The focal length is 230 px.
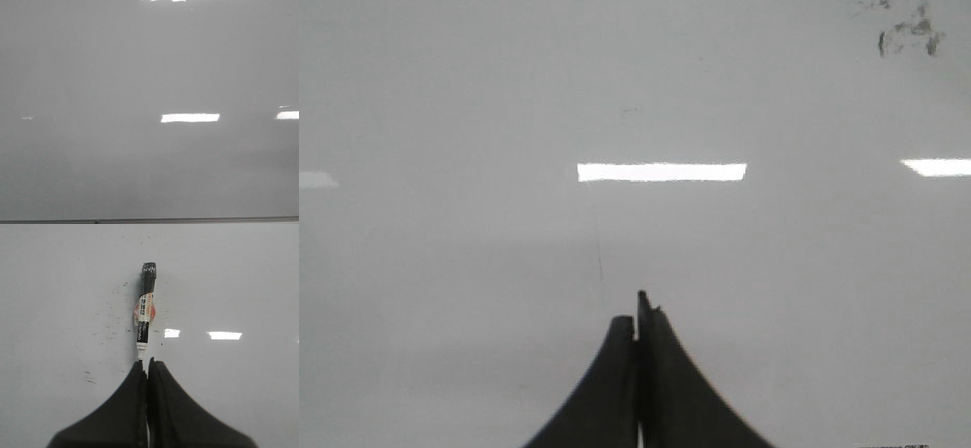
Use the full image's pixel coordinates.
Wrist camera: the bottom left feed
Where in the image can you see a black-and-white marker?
(145,312)

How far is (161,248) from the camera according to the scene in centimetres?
33.7

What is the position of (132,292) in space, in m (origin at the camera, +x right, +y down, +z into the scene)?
(-0.025, -0.048, 0.331)

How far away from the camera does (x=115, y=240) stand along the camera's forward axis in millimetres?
337

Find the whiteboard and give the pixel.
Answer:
(56, 293)

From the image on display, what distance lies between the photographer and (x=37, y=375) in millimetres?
323

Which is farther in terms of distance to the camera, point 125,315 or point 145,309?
point 125,315

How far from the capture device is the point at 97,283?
33.2 cm

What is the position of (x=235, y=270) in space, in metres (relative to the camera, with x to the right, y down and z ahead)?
(0.124, -0.079, 0.334)

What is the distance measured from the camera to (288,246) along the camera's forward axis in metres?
0.337

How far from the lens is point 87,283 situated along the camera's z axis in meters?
0.332

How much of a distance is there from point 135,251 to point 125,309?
0.291 feet

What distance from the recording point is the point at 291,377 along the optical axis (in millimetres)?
321

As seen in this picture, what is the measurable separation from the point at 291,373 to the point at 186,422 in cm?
32.0

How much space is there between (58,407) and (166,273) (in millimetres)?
243

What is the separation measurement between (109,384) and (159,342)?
0.092 meters

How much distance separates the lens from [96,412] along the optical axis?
0.069 meters

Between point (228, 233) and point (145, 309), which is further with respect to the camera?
point (228, 233)
